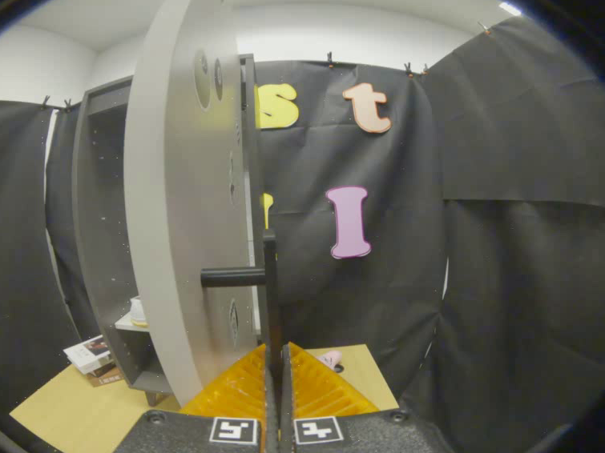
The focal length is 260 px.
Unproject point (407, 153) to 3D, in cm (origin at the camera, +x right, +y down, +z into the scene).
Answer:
(43.7, -35.4, 99.1)

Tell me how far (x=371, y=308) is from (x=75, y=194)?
1099 mm

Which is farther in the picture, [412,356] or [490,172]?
[412,356]

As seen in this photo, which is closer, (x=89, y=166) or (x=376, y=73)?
(x=89, y=166)

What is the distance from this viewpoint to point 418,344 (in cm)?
103.4

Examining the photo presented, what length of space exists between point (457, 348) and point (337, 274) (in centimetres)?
64.8

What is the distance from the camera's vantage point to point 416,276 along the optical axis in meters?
1.013

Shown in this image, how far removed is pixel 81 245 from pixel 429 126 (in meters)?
1.286

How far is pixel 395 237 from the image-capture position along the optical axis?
101.0 centimetres

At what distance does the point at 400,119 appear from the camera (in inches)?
38.60

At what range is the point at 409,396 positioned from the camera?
102.9cm

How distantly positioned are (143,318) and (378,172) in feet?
3.125

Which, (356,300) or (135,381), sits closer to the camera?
(135,381)

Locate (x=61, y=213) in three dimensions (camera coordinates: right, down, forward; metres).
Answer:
(-1.116, -0.115, 0.844)

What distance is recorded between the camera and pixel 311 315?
3.301 ft

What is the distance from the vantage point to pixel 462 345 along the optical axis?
816 mm

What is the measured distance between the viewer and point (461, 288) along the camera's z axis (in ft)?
2.900

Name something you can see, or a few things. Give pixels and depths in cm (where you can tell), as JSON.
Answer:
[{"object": "tan floor board", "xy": [88, 414], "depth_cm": 35.3}, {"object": "black handle", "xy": [269, 274]}, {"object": "grey shoe cabinet", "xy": [98, 218], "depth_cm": 46.5}]
